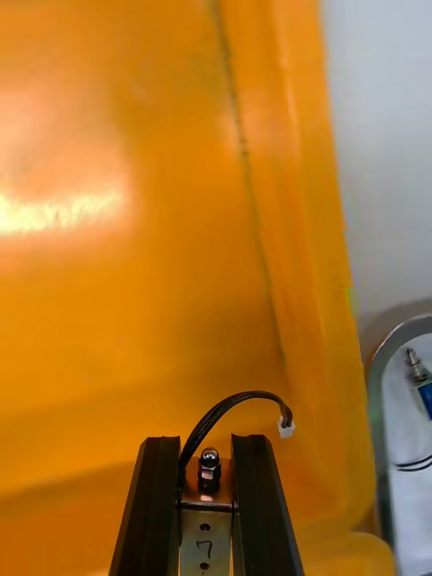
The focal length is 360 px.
Estimate depth: the spot at pixel (x=55, y=133).
Approximately 7.1in.

Please give distance of the spot at pixel (x=238, y=76) from the spot at pixel (x=380, y=131).
The distance is about 3.4in.

distance the spot at pixel (x=43, y=189) and the spot at pixel (x=164, y=323)
About 3.9in apart.

How much distance separates the camera from the spot at pixel (x=380, y=131)?
The spot at pixel (x=380, y=131) sits about 7.8in away.

I want to know how far the spot at pixel (x=43, y=189) is from the camera.
7.4in.

Say the depth of the spot at pixel (x=238, y=76).
I'd estimate 7.0in.

How far is the spot at pixel (x=112, y=506) from me, looking through this camera?
Looks like 8.0in.

